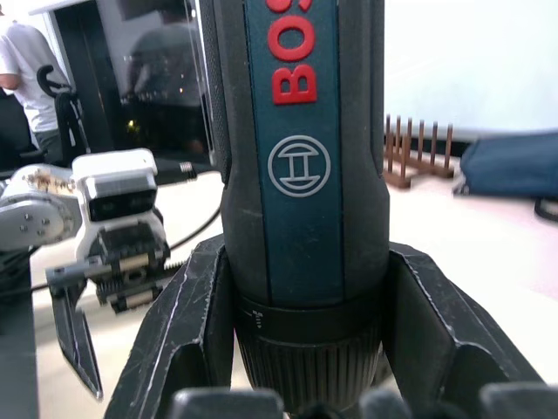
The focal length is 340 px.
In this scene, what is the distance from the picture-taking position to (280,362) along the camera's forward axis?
76 mm

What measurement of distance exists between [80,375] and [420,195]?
0.541 metres

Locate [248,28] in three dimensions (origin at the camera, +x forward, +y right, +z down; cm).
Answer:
(6.1, -0.5, -3.1)

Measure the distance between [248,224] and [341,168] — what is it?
2.1 cm

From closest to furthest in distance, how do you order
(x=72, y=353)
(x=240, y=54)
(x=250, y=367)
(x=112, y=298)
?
(x=240, y=54)
(x=250, y=367)
(x=72, y=353)
(x=112, y=298)

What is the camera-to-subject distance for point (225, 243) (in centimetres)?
7.5

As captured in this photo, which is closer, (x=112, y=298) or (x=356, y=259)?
(x=356, y=259)

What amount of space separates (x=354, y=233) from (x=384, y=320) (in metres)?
0.031

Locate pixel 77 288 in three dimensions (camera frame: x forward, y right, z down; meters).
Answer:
(0.215, -0.127, 0.053)

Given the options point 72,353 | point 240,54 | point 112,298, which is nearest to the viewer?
point 240,54

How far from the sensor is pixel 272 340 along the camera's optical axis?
74mm

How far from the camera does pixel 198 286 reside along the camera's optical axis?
0.216ft

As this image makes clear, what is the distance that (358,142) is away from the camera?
0.209 ft

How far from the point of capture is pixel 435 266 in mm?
71

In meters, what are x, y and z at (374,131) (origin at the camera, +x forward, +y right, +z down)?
(0.067, 0.019, -0.014)

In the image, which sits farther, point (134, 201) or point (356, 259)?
point (134, 201)

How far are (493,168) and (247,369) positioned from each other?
0.547 metres

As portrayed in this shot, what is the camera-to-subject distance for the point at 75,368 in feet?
0.551

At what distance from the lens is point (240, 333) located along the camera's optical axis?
8.2 cm

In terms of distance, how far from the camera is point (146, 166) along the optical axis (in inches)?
8.36

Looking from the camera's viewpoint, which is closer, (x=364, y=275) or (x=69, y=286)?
(x=364, y=275)
